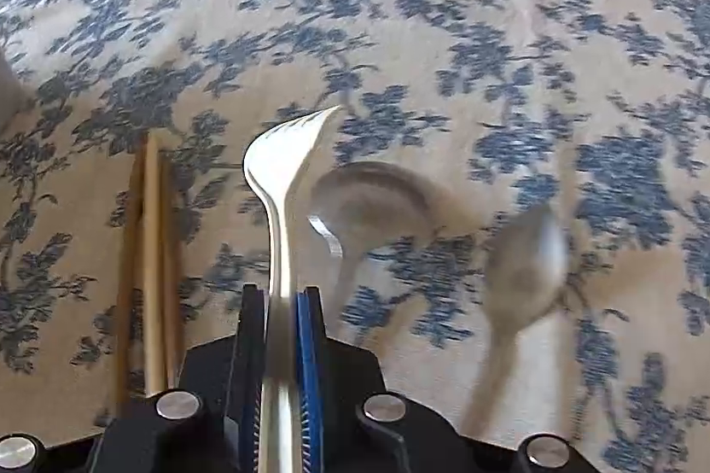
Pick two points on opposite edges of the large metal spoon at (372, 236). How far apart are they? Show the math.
Real size ≈ 4.1 cm
Endpoints: (328, 246), (435, 222)
Size in the image = √((435 - 328)² + (246 - 222)²) = 110 px
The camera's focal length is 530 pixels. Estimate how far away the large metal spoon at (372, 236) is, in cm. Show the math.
Depth = focal length · real size / size in the image = 530 · 4.1 / 110 = 19.8 cm
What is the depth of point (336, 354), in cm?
9.7
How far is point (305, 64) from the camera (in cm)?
26.0
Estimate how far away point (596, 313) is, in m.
0.15
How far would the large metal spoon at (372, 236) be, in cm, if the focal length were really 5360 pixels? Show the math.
Depth = focal length · real size / size in the image = 5360 · 4.1 / 110 = 199.8 cm
